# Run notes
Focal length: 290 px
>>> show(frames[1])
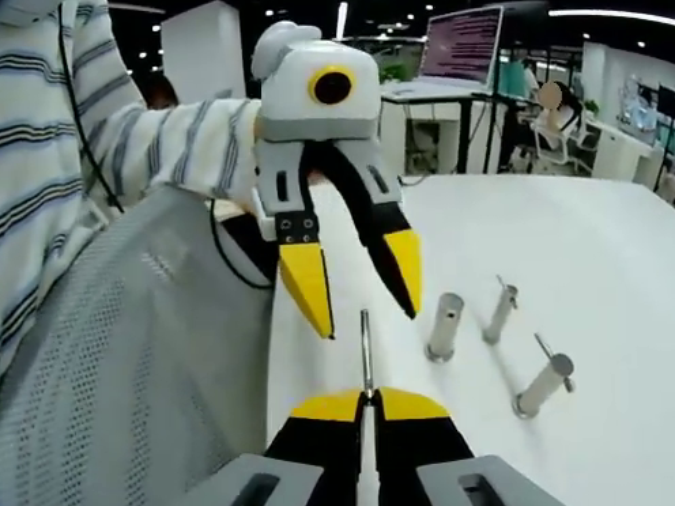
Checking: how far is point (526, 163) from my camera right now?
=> Around 79.9 in
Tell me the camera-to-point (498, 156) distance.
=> Around 76.3 in
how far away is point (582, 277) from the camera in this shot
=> Around 10.9 in
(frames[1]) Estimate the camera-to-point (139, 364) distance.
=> Around 6.2 in
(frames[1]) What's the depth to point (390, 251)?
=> Around 5.9 in
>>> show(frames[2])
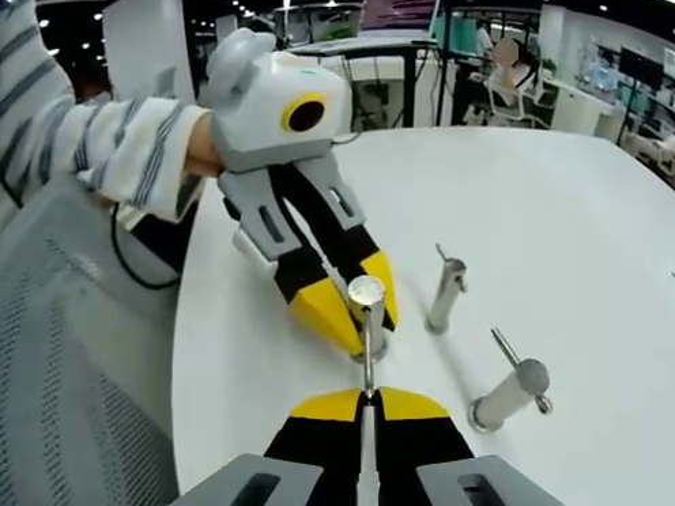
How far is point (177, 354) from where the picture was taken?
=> Around 7.5 in
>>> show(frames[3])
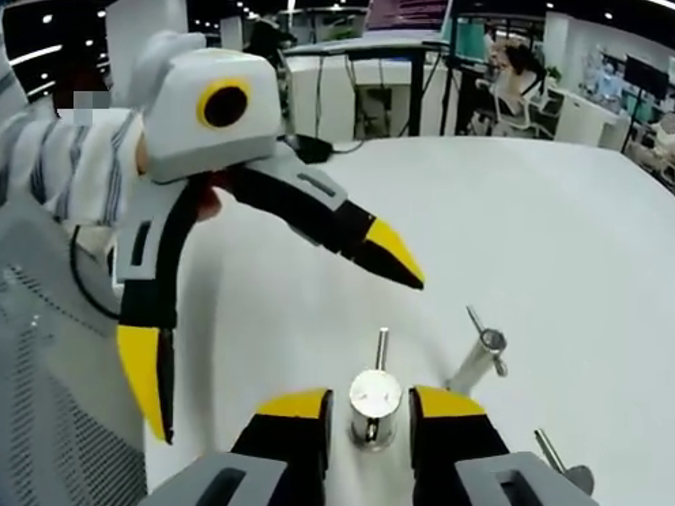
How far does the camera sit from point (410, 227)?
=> Around 10.6 in
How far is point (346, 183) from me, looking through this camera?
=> Around 13.5 in
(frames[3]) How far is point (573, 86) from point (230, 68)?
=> Around 219.4 in
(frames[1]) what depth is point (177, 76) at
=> Around 121.4 in
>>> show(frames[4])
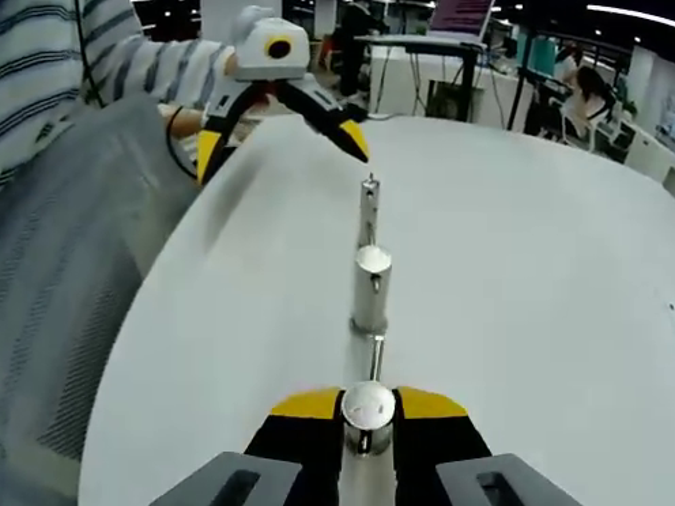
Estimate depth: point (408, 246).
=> Around 9.7 in
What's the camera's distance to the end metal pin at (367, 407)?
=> Around 3.5 in
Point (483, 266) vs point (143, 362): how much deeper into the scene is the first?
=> Around 2.4 in
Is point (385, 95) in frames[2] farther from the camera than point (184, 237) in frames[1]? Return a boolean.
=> True
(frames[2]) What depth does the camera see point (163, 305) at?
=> Around 9.1 in
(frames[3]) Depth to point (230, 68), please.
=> Around 4.2 in
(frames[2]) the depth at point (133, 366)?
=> Around 6.9 in
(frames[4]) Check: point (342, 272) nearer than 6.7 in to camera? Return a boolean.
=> False
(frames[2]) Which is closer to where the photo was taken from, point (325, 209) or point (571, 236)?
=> Point (325, 209)
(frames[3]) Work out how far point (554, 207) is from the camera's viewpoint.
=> Around 11.6 in
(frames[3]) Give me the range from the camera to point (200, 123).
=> Around 4.6 in
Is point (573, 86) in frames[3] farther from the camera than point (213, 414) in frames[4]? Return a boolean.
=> True
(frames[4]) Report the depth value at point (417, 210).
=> Around 11.3 in
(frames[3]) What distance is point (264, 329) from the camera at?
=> Around 7.6 in
